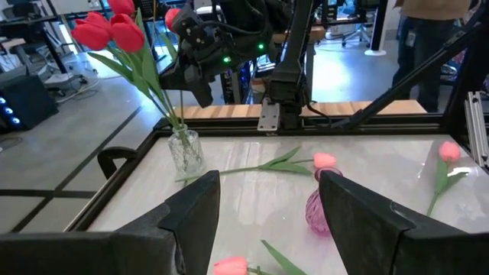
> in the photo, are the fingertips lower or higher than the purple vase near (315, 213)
Higher
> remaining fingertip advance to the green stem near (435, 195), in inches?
10.5 in
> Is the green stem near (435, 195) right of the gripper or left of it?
Right
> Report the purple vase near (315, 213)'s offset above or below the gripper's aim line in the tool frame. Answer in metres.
0.171 m down
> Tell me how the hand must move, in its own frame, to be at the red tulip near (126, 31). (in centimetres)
17.7 cm to the left, then 8.0 cm up, then 27.0 cm forward
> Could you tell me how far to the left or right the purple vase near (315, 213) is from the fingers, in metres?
0.090 m to the right
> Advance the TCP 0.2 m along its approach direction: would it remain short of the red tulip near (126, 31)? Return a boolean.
True
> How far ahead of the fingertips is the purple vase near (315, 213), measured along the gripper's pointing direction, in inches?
8.2 in
